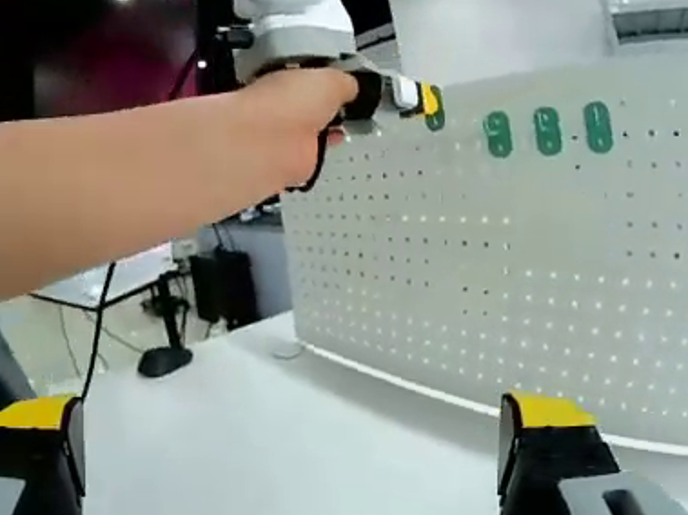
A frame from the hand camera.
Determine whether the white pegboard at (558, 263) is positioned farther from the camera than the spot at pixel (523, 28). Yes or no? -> No
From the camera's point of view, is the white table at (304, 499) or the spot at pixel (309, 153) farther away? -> white table at (304, 499)
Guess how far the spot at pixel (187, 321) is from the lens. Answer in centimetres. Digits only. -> 291
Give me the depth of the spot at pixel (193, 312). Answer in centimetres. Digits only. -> 315
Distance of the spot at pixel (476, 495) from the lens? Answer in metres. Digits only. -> 0.29
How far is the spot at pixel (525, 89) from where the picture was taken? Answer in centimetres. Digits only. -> 31
